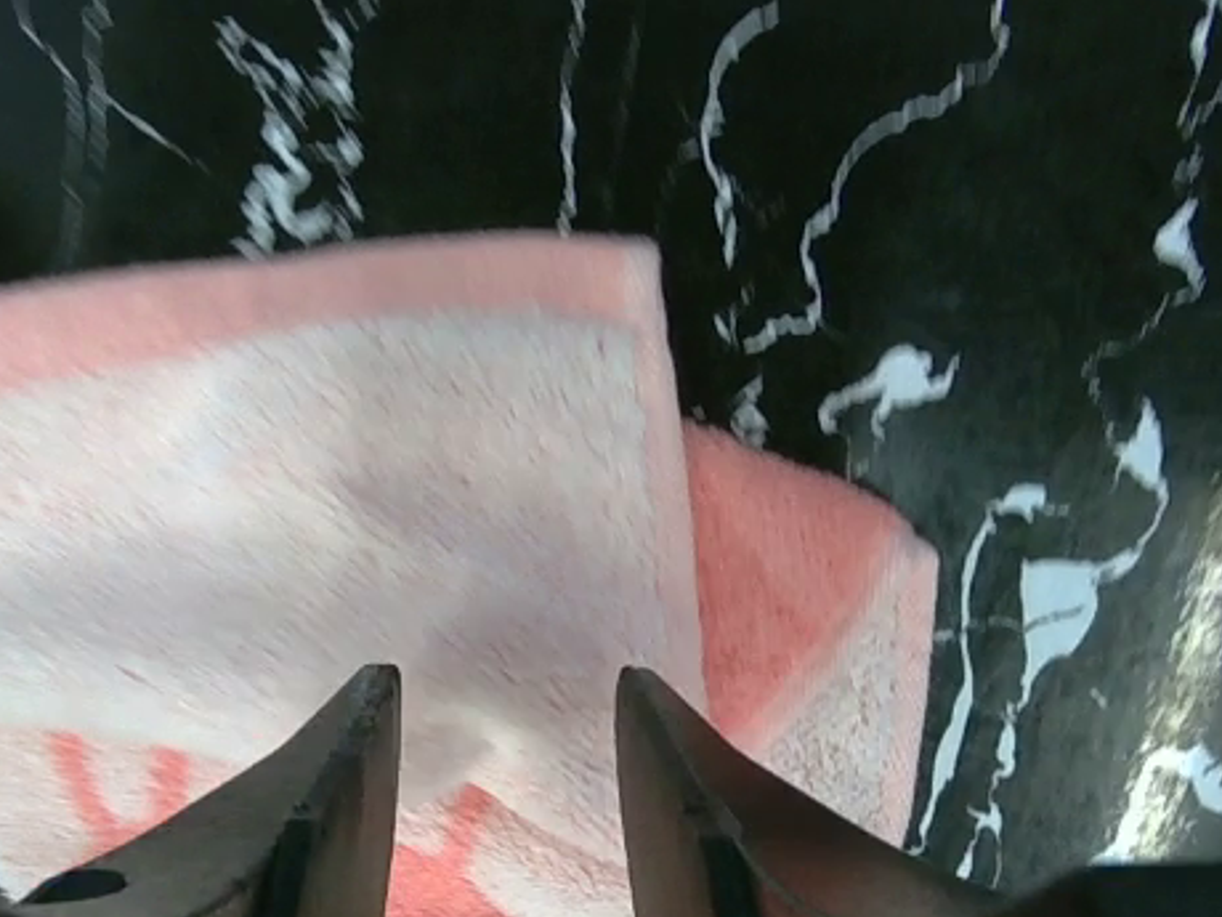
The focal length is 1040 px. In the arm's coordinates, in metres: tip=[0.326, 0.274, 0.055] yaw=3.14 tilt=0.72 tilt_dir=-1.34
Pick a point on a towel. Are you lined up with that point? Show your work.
Towel: at (73, 532)
Going straight down, the gripper lands at: (557, 620)
Offset right in the picture: about -0.095 m
Offset up in the picture: about 0.016 m
Picture right, in the arm's axes = (cos(yaw), sin(yaw)) = (cos(3.14), sin(3.14)) = (-1.000, 0.002)
Picture up, in the arm's axes = (-sin(yaw), cos(yaw)) = (-0.002, -1.000)
Move = offset right * picture right + offset up * picture up = -0.095 * (-1.000, 0.002) + 0.016 * (-0.002, -1.000) = (0.095, -0.016) m
Goal = tip + move = (0.326, 0.274) + (0.095, -0.016) = (0.421, 0.258) m
Length of the move = sqrt(0.095^2 + (-0.016)^2) = 0.096 m
Lined up (within 0.02 m)? 0.096 >= 0.02, so no
